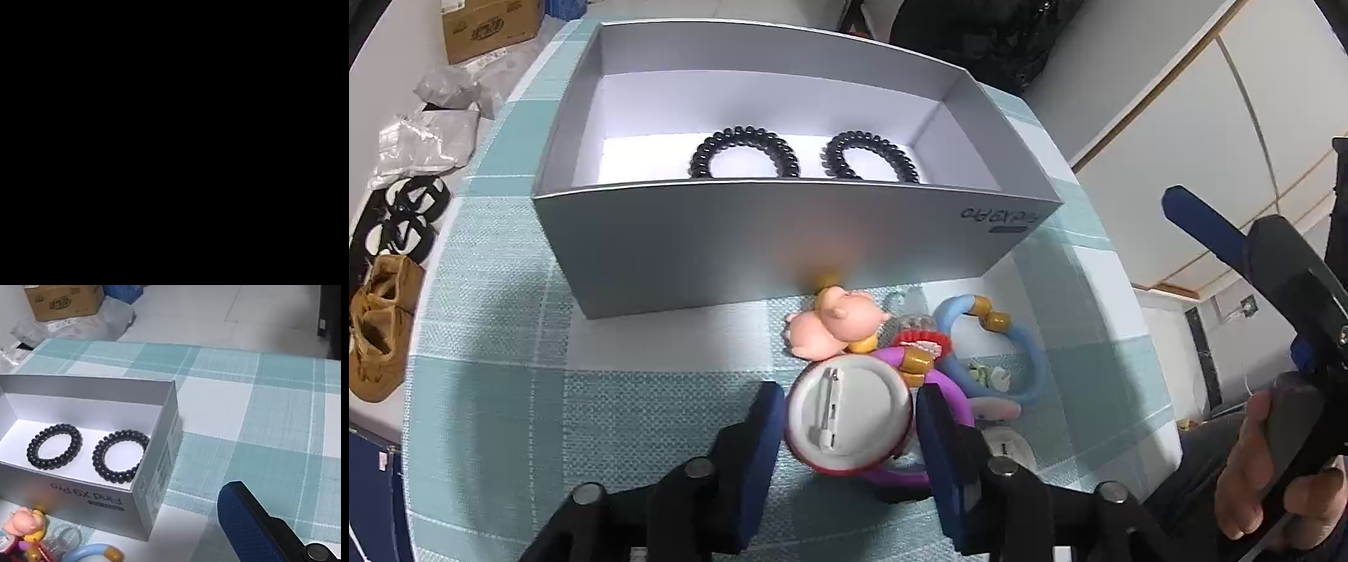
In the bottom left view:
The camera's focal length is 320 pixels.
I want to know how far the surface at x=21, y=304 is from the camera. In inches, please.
About 44.5 in from the camera.

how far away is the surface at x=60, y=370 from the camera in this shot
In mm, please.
The depth is 371 mm.

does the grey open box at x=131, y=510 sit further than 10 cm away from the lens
yes

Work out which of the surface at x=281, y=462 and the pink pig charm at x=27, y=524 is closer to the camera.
That's the pink pig charm at x=27, y=524.

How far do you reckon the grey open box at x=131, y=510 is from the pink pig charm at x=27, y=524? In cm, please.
I get 8.3 cm.

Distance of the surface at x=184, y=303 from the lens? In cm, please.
About 136.0 cm from the camera.

